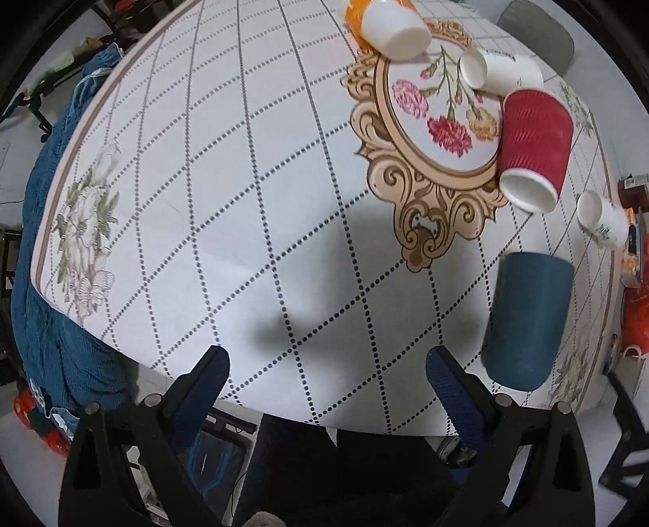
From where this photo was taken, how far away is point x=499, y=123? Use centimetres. Approx. 19.3 centimetres.
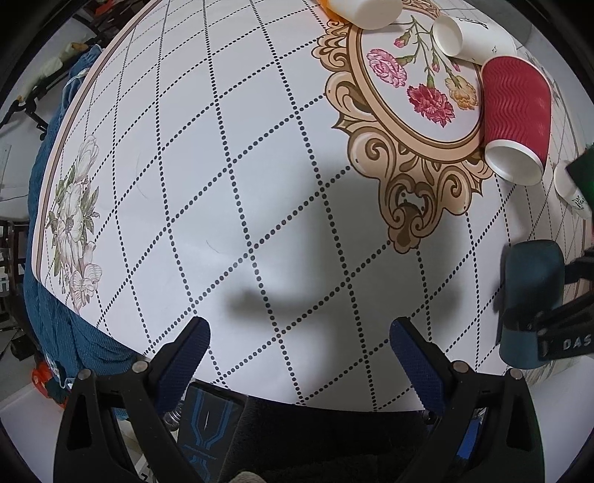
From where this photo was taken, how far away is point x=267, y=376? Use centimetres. Approx. 15.9 centimetres.
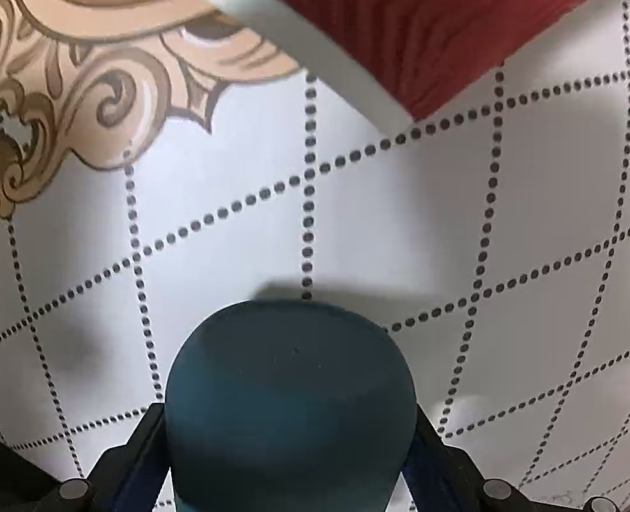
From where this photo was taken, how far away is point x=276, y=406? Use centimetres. Approx. 7.7 centimetres.
